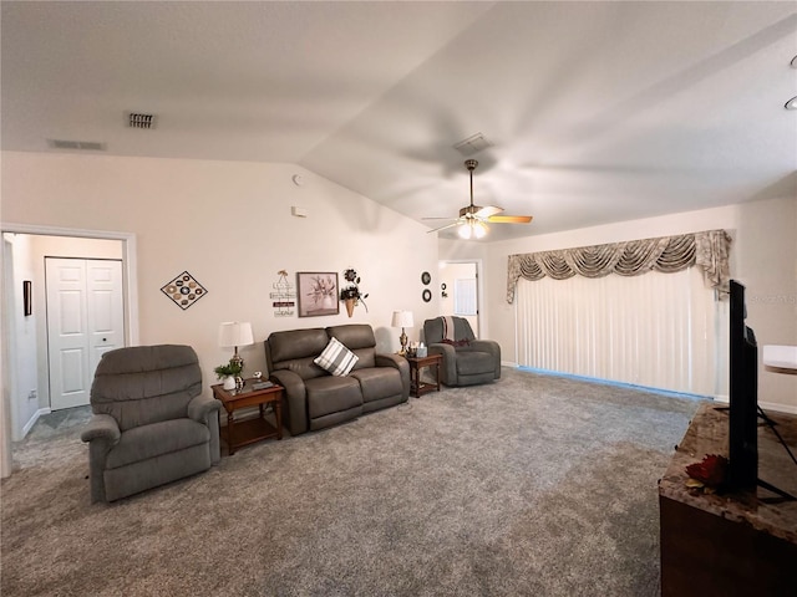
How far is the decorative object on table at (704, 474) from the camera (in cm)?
115.9
